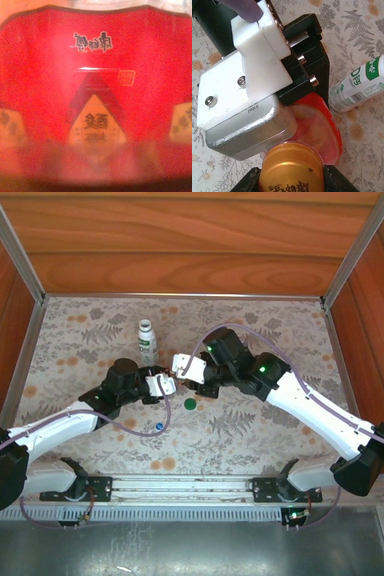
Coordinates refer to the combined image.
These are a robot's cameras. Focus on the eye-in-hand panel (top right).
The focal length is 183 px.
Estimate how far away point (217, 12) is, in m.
0.118
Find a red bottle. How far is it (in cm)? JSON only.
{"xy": [325, 128], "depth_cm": 11.4}
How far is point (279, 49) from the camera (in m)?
0.066
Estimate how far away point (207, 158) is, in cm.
30.6
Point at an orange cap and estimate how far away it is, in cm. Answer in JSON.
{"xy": [291, 187], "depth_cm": 7.8}
